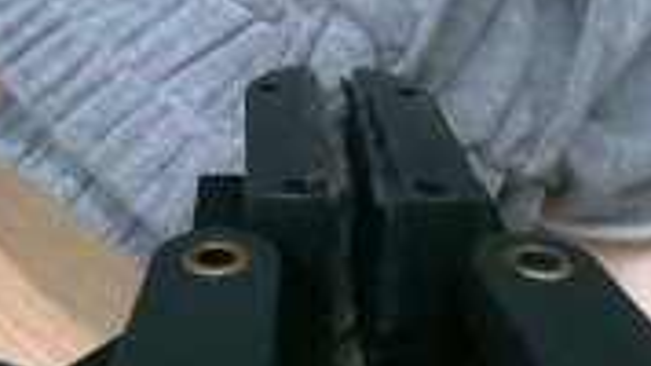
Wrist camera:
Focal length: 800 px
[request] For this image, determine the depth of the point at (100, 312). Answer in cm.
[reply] around 15.6 centimeters
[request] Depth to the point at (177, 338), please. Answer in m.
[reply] around 0.063 meters
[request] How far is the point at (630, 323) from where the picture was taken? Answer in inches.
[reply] around 2.7 inches
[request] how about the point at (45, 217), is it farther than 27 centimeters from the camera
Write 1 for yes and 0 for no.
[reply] 0
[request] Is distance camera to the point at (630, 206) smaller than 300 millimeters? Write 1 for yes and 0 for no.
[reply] 1
